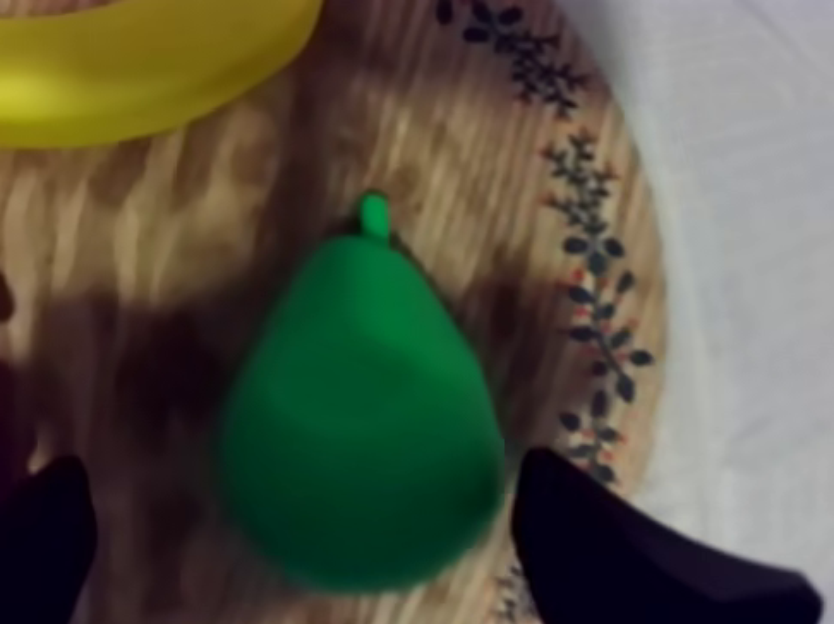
Do you see a green pear anywhere? Return a boolean.
True
distance camera the round wooden board @ column 148, row 223
16.6 centimetres
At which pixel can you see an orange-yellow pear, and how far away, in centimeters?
I don't see the orange-yellow pear anywhere in the frame.
